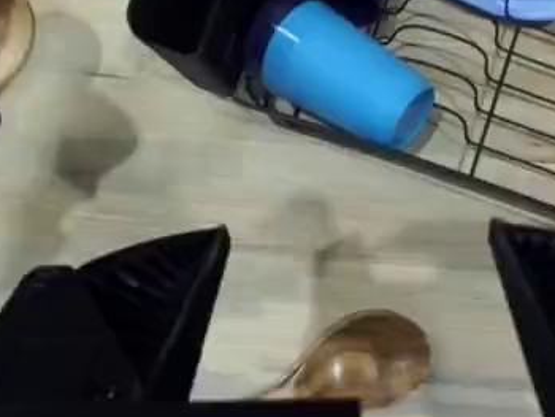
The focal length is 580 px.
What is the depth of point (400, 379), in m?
0.420
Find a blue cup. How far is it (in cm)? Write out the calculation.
Pixel: (321, 64)
Edges: (257, 21), (421, 130)
Apparent size = √((421 - 257)² + (130 - 21)²) = 197 px
Physical size ≈ 13.1 cm
Depth = focal length · physical size / apparent size = 580 · 13.1 / 197 = 38.6 cm
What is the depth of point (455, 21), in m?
0.483
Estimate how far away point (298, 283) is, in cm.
45.6
